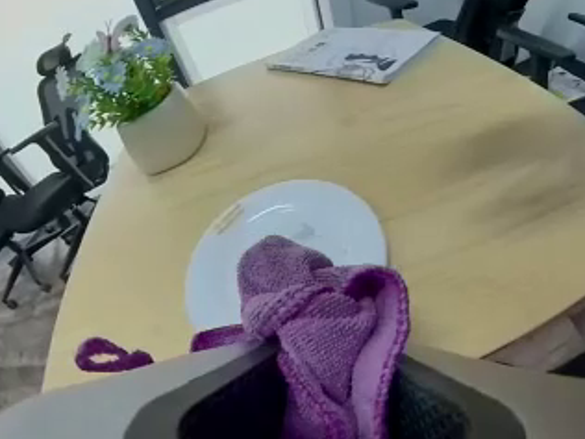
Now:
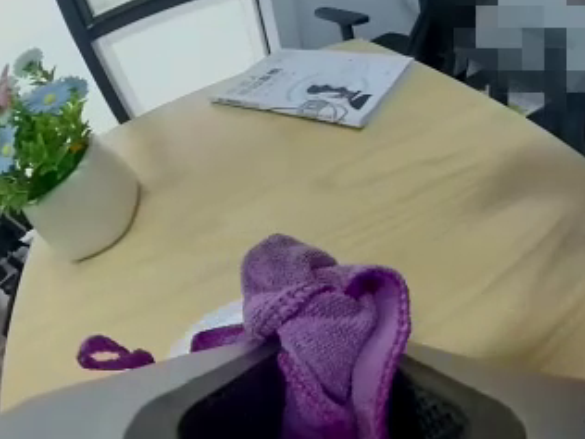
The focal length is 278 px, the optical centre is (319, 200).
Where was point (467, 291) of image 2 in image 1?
[444, 192]
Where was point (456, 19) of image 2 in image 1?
[507, 5]
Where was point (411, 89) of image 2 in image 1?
[432, 56]
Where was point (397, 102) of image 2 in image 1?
[417, 65]
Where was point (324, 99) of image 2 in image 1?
[358, 63]
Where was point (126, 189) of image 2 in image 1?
[198, 124]
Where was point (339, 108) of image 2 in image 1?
[368, 69]
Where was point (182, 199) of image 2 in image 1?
[239, 133]
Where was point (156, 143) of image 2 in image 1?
[217, 99]
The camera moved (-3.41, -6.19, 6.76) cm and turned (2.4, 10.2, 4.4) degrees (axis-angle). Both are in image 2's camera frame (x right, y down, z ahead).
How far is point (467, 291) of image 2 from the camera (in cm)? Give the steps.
In image 1: (444, 192)
Lens distortion: too large to triangulate
Depth by eye ~ 16.2 cm
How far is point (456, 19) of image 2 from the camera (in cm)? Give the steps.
In image 1: (507, 5)
Lens distortion: too large to triangulate
Depth by eye ~ 83.1 cm
